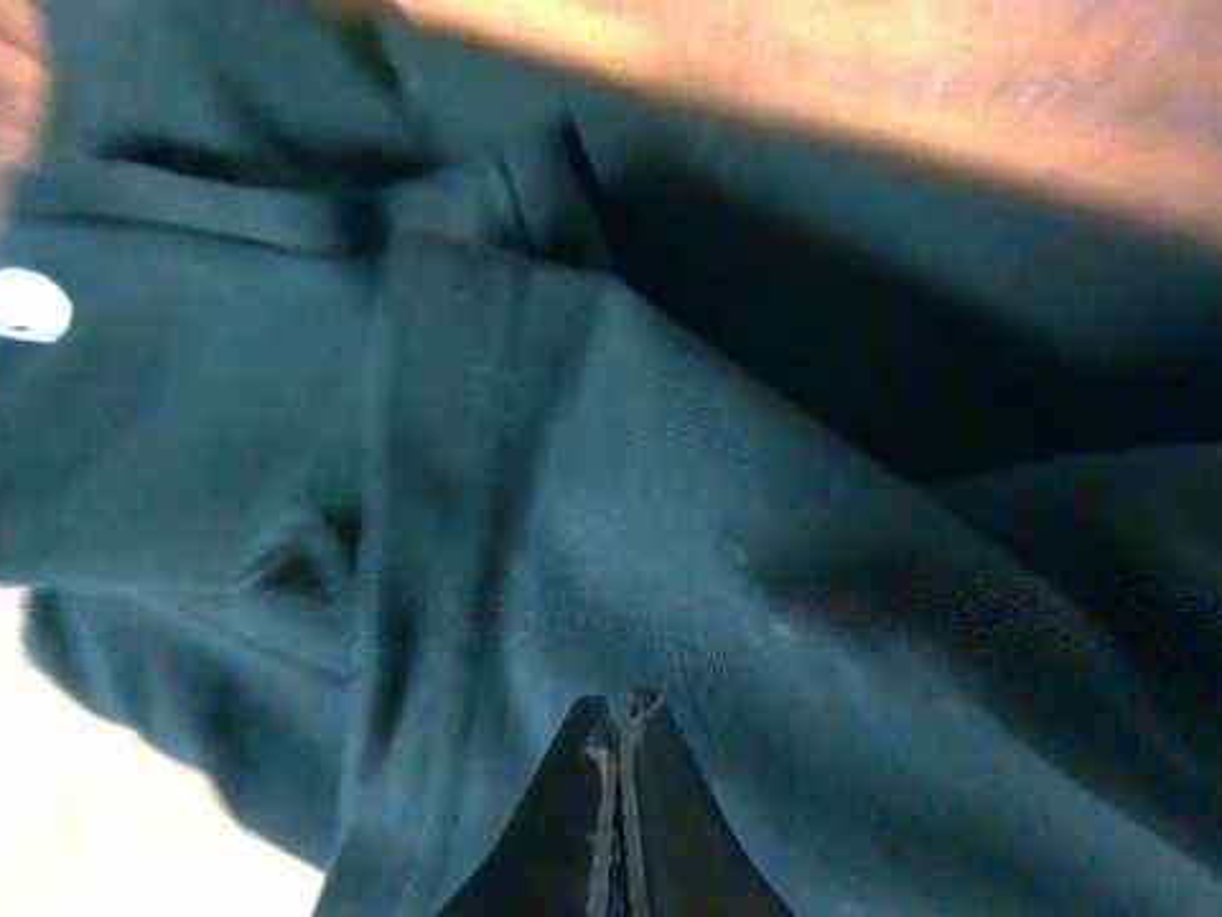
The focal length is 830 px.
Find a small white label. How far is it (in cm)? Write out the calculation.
Position in the image: (24, 306)
Endpoints: (17, 337), (27, 271)
Size in the image = sqrt((27 - 17)**2 + (337 - 271)**2) = 67 px
Physical size ~ 1.5 cm
Depth = focal length * physical size / size in the image = 830 * 1.5 / 67 = 18.6 cm
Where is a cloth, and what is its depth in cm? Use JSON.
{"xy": [561, 396], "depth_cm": 15.4}
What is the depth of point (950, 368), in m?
0.143
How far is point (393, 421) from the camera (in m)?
0.165
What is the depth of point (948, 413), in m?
0.143
